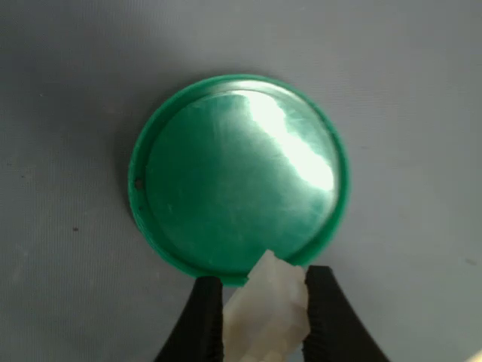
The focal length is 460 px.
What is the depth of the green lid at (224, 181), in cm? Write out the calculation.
Physical span ~ 8.8 cm
Opposite edges: (132, 211), (340, 144)
Apparent span = sqrt((340 - 132)**2 + (211 - 144)**2) = 219 px
Depth = focal length * physical span / apparent span = 460 * 8.8 / 219 = 18.5 cm
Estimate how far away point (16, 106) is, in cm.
17.5
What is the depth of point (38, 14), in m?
0.167
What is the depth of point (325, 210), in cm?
19.2
